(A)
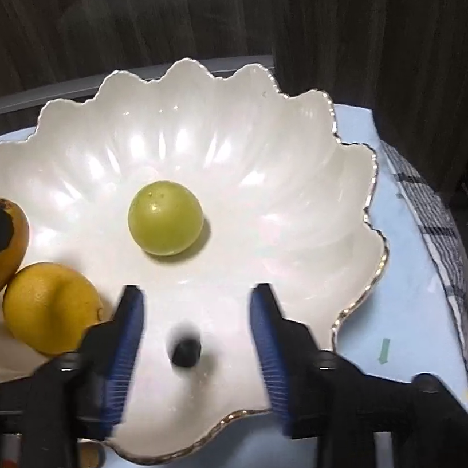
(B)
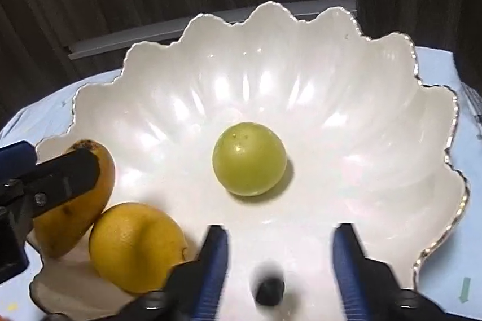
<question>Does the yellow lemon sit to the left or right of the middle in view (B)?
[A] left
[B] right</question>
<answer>A</answer>
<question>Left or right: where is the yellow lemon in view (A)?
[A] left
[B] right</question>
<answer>A</answer>
